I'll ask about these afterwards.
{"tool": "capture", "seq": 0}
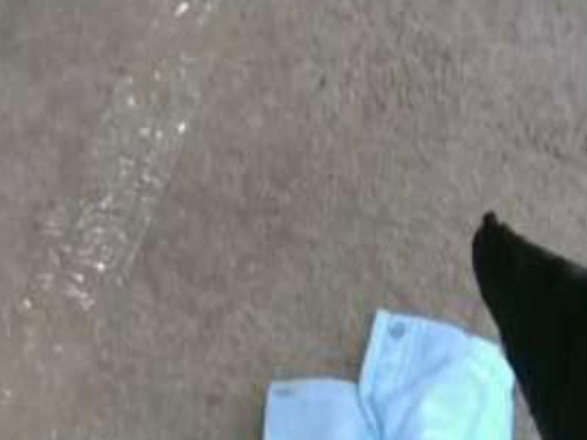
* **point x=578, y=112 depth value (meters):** 0.362
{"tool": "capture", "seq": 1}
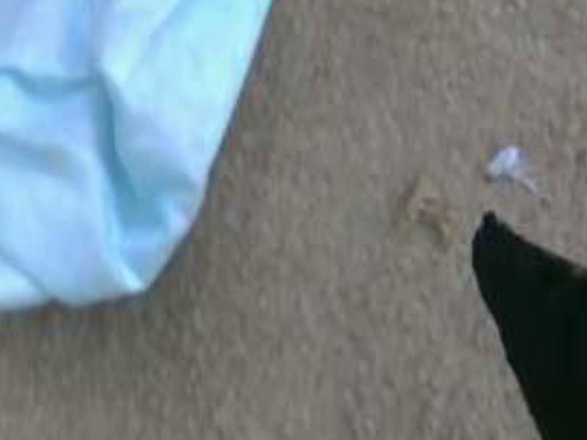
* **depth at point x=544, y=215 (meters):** 0.197
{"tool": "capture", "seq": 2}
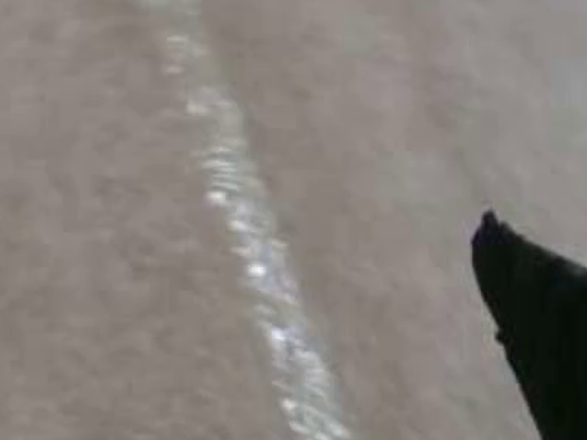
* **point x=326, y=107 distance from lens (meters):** 0.538
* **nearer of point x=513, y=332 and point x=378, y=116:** point x=513, y=332
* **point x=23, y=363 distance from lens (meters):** 0.327
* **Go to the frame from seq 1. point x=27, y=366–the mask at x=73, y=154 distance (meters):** 0.048
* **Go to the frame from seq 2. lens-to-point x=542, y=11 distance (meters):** 0.813
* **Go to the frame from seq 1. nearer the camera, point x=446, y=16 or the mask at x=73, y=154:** mask at x=73, y=154
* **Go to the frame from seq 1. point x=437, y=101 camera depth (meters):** 0.199
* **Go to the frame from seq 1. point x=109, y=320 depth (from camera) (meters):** 0.182
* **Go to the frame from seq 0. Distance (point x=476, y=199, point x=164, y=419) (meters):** 0.155
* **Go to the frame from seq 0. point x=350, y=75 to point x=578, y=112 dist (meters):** 0.102
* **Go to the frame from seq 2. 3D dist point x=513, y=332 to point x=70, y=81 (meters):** 0.326
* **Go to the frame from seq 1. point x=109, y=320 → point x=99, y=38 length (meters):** 0.056
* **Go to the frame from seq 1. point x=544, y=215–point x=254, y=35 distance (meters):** 0.081
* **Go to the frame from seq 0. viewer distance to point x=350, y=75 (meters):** 0.358
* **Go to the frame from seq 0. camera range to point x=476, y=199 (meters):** 0.329
